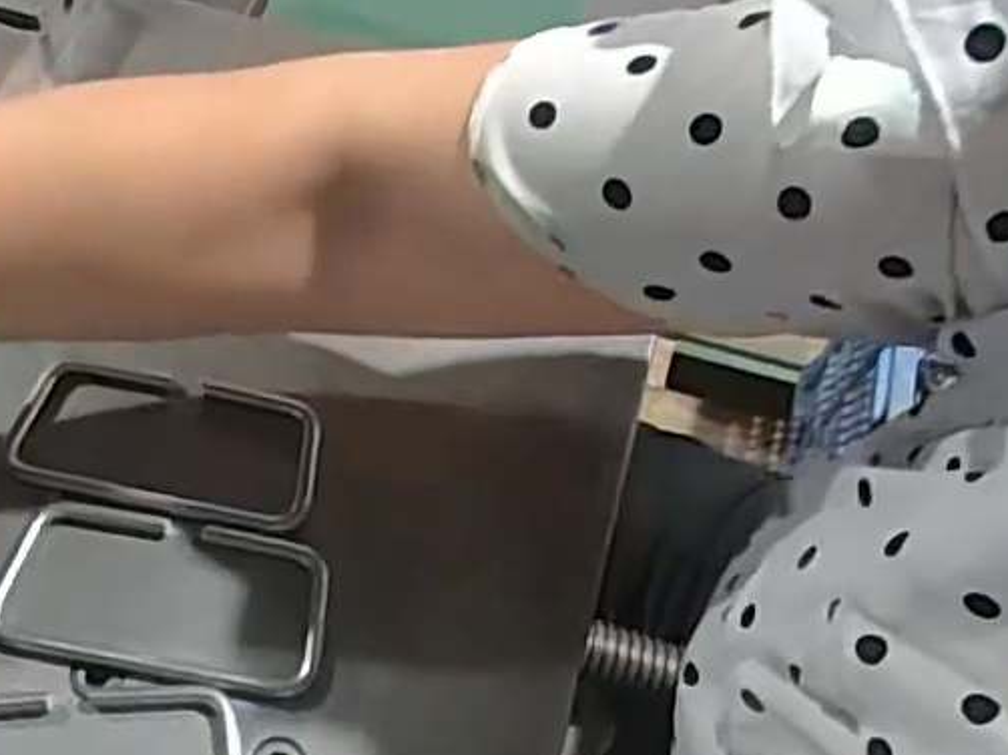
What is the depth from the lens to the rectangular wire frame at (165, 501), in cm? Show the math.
Edges: (10, 427), (317, 476)
True size parallel to the image plane ≈ 10.6 cm
Size in the image = sqrt((317 - 10)^2 + (476 - 427)^2) = 311 px
Focal length ≈ 1160 px
Depth = focal length * true size / size in the image = 1160 * 10.6 / 311 = 39.5 cm
